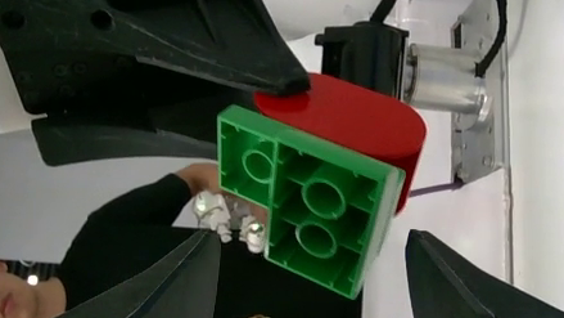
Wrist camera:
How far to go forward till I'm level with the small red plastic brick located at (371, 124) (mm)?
39
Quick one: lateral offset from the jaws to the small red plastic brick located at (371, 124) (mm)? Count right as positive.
20
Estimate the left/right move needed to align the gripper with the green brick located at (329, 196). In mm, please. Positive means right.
5
